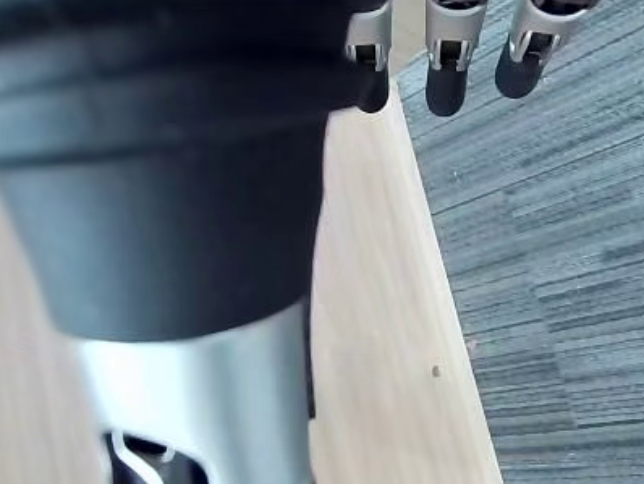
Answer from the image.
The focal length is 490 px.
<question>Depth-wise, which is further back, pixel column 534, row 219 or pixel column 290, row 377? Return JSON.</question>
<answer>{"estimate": "pixel column 534, row 219"}</answer>
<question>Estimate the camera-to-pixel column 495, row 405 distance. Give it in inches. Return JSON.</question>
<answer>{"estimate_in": 25.7}</answer>
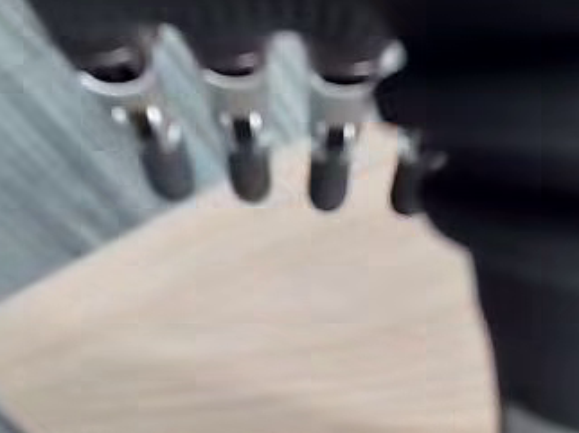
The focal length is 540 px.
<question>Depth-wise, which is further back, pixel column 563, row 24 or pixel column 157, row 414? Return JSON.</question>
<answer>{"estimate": "pixel column 157, row 414"}</answer>
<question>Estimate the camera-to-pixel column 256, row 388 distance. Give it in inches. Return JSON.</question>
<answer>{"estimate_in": 13.6}</answer>
